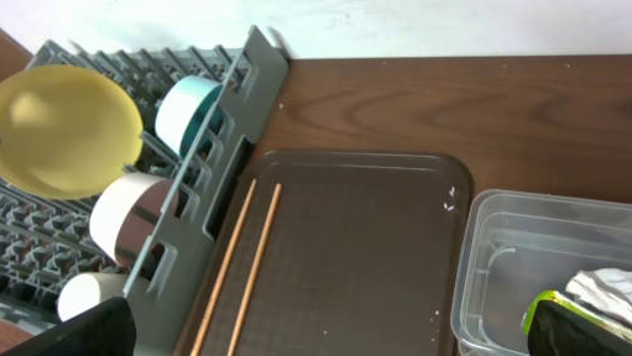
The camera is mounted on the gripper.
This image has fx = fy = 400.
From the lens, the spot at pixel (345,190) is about 505mm away.
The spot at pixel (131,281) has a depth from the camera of 428mm.
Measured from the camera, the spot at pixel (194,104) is 501mm away.
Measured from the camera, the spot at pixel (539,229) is 385mm away.
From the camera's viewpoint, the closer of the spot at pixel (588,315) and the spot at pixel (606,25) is the spot at pixel (588,315).
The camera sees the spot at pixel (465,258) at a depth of 389mm.
